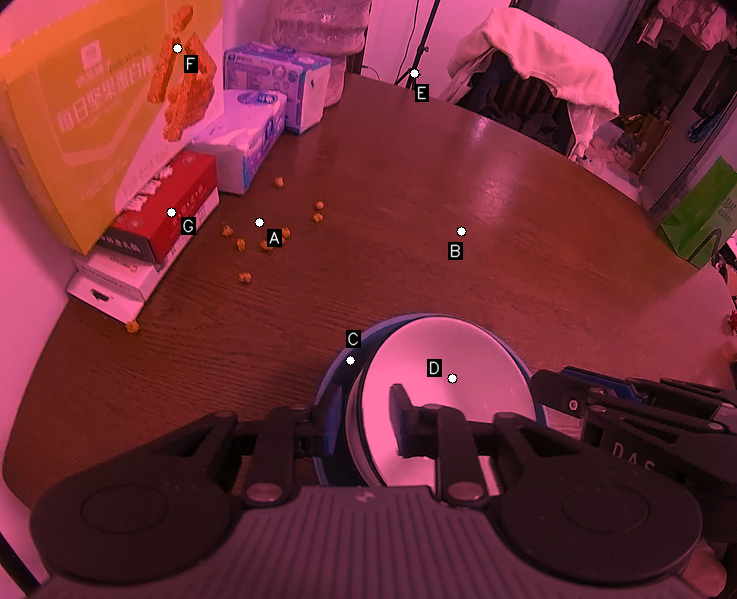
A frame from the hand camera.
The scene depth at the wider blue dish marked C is 19.2 centimetres.
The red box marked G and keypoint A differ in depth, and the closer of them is the red box marked G.
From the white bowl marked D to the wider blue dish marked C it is 5.8 centimetres.
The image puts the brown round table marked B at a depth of 37.8 centimetres.
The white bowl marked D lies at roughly 18.5 centimetres from the camera.
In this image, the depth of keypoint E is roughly 140.2 centimetres.
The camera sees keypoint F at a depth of 18.0 centimetres.
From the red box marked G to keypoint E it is 163.0 centimetres.
